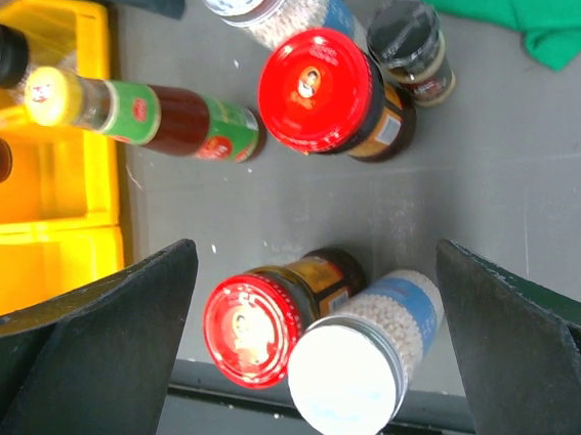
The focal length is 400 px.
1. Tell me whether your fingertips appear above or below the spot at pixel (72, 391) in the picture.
above
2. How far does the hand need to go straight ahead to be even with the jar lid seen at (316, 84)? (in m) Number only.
0.10
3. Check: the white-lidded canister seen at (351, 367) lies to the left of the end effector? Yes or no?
no
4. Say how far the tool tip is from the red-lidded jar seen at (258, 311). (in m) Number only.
0.10
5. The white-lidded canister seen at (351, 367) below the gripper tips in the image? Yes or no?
yes
